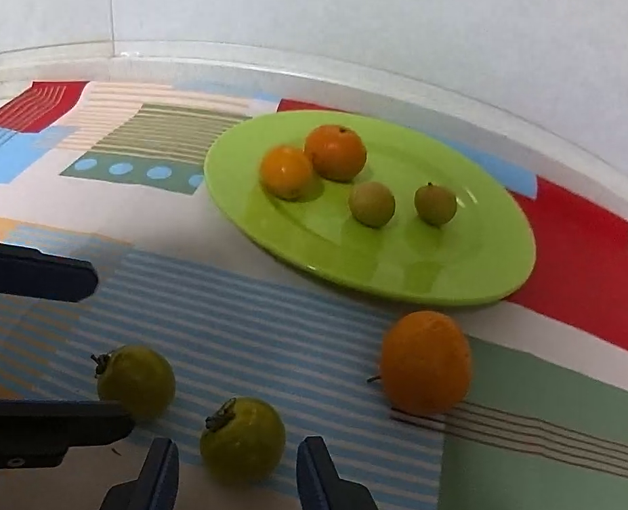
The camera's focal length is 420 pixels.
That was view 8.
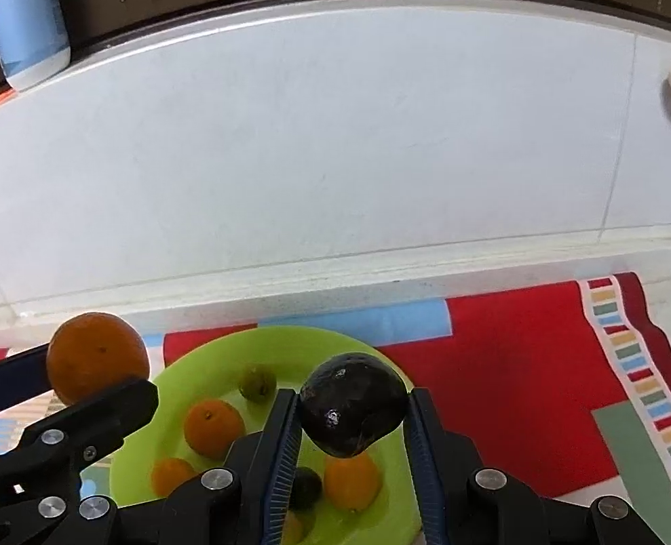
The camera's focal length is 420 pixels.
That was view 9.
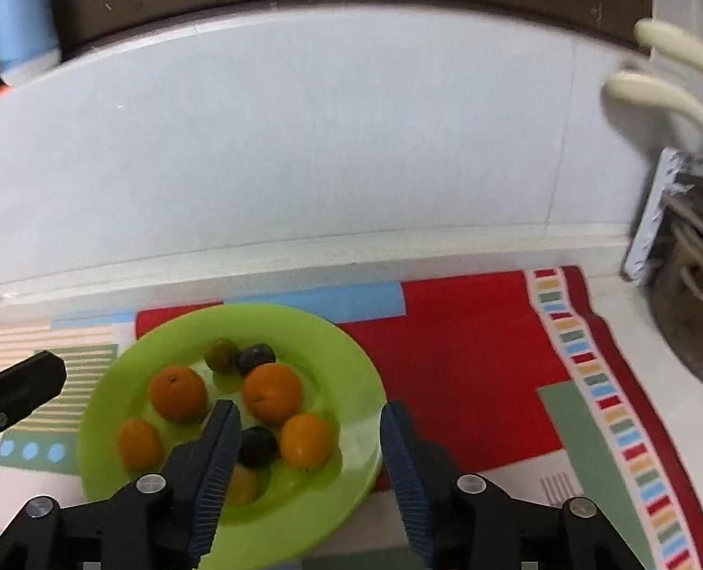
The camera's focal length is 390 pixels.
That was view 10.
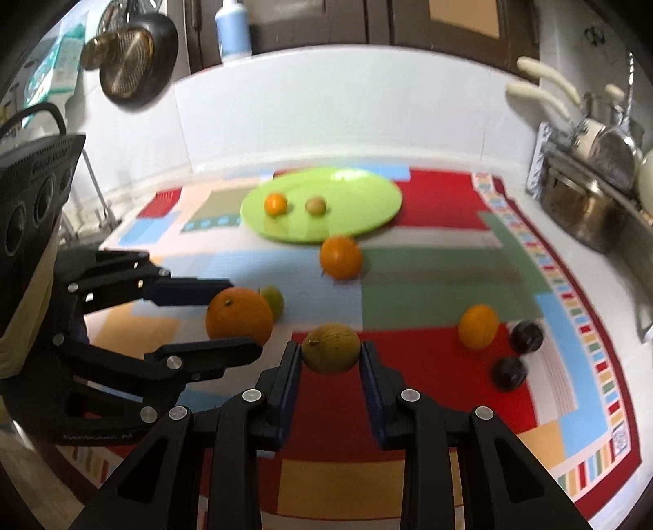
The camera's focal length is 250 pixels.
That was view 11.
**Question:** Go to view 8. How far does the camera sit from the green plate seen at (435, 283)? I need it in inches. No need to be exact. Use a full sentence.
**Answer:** The estimated depth of the green plate seen at (435, 283) from the camera is 8 inches.

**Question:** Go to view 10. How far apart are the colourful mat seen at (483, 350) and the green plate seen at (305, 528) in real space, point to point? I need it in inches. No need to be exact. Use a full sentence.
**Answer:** Between the colourful mat seen at (483, 350) and the green plate seen at (305, 528), the distance is 8 inches.

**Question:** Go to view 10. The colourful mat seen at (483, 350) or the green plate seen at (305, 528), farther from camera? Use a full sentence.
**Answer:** For the colourful mat seen at (483, 350) versus the green plate seen at (305, 528), the deeper object is the colourful mat.

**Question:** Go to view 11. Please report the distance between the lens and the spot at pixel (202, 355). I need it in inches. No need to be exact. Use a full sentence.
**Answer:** The photo places the spot at pixel (202, 355) at a depth of 4 inches.

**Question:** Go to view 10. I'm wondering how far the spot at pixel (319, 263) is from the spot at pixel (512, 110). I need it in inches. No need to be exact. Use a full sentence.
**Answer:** The vector from the spot at pixel (512, 110) to the spot at pixel (319, 263) has a length of 8 inches.

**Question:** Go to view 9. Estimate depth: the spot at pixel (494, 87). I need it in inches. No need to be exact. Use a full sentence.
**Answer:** From the lens, the spot at pixel (494, 87) is about 10 inches away.

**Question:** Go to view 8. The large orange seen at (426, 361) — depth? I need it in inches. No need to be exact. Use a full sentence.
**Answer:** Seen from the camera, the large orange seen at (426, 361) lies at a depth of 6 inches.

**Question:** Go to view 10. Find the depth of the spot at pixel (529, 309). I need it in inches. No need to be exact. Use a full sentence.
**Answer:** The spot at pixel (529, 309) has a depth from the camera of 13 inches.

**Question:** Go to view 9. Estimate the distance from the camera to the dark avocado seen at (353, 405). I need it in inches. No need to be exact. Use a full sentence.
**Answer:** The distance from the camera to the dark avocado seen at (353, 405) is 4 inches.

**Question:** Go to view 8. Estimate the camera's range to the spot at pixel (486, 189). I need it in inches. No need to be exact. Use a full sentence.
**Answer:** Measured from the camera, the spot at pixel (486, 189) is 12 inches away.

